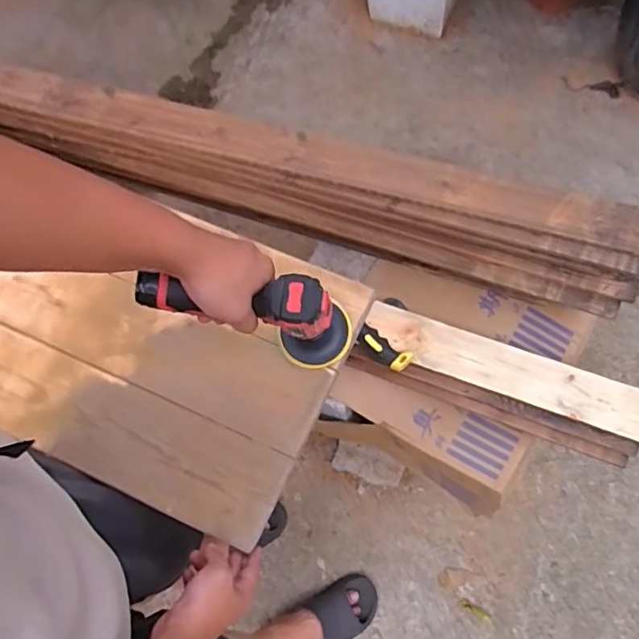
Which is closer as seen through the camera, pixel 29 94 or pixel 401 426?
pixel 401 426

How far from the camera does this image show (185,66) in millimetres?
1969

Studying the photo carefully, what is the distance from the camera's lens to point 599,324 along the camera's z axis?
143.2 cm

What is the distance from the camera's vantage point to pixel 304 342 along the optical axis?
2.363 feet

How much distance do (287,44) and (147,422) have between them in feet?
5.20

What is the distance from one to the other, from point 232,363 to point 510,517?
88.3cm

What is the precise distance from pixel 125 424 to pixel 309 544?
725mm

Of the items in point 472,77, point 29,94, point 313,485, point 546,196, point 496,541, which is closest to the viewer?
point 546,196

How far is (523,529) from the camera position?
1266mm

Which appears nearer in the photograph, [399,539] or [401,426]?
[401,426]

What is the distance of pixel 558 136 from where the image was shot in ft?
5.62

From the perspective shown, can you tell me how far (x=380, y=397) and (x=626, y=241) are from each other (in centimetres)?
43.7

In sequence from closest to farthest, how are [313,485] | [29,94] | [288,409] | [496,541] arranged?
1. [288,409]
2. [29,94]
3. [496,541]
4. [313,485]

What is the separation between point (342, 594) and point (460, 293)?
2.412 ft

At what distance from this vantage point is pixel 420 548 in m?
1.24

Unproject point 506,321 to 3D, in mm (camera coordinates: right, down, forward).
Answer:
(318, 5, 945)

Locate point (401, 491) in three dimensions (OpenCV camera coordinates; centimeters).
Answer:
(19.5, 41.4, 131.5)

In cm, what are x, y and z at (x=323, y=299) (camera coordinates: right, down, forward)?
(0.5, -1.7, 56.3)

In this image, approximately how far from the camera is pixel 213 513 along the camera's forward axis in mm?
669

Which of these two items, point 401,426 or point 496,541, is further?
point 496,541

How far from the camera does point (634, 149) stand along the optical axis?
1.65 m

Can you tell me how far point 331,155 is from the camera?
2.983 ft

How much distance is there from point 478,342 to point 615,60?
52.28 inches
